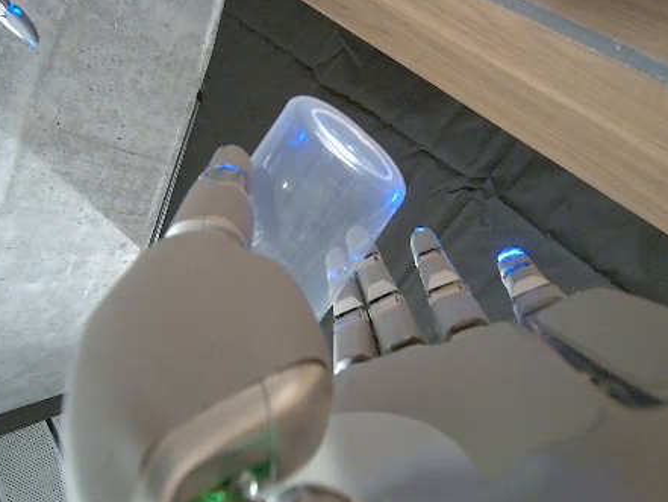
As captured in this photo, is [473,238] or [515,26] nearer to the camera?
[515,26]

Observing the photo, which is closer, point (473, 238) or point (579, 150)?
point (579, 150)

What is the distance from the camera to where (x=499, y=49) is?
11.65 inches

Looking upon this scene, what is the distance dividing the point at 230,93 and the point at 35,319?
848 mm

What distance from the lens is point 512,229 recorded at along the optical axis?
1.786ft

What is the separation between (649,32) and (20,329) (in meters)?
1.366

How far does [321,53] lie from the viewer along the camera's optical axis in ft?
2.258

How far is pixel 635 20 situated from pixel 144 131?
962 mm

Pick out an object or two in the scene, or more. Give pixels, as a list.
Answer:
- cup [323,184]

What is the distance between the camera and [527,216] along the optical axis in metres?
0.532

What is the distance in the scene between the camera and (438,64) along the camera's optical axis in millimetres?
420

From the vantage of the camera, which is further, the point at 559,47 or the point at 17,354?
the point at 17,354

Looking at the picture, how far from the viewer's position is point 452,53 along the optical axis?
1.208 feet

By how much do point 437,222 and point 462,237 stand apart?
5.0cm

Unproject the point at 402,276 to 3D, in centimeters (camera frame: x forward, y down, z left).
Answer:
(65.0, 4.6, -13.0)

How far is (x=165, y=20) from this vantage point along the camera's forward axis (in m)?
0.755

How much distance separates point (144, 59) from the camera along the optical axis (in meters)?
0.769

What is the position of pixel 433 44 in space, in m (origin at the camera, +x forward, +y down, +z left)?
(0.377, -0.206, -0.108)
